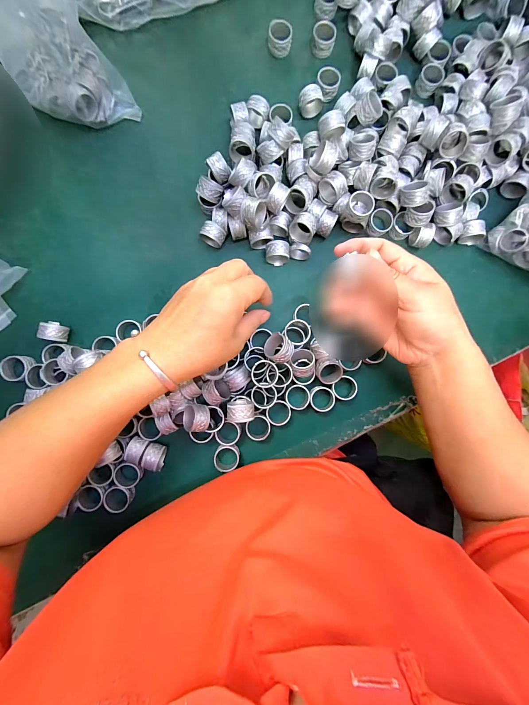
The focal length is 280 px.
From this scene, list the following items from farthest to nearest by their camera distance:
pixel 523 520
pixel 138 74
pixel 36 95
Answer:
pixel 138 74
pixel 36 95
pixel 523 520

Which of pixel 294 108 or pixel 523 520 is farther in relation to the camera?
pixel 294 108

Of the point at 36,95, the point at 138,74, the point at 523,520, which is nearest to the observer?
the point at 523,520

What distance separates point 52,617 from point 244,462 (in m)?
0.189

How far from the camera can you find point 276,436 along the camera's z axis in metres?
0.328

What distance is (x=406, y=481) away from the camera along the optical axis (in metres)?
0.368

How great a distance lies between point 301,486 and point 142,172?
386mm

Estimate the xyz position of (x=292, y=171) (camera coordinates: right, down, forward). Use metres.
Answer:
(0.032, -0.204, 0.319)

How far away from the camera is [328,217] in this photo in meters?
0.315

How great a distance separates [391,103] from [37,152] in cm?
40.9

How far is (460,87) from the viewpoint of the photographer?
326 millimetres

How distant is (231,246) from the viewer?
0.333m

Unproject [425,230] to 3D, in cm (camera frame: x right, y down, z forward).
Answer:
(18.1, -13.7, 31.9)

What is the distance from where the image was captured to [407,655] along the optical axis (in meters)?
0.120

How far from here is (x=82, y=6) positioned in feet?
1.041

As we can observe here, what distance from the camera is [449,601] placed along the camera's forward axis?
0.161 metres

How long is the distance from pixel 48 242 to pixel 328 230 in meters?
0.319

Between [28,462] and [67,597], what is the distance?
0.280 feet

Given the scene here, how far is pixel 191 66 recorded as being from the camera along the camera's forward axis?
0.338 metres

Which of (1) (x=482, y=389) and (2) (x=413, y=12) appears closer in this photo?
(1) (x=482, y=389)

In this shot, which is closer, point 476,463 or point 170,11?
point 476,463

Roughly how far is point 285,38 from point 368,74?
4.22 inches

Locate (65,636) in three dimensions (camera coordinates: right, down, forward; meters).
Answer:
(-0.106, 0.151, 0.151)
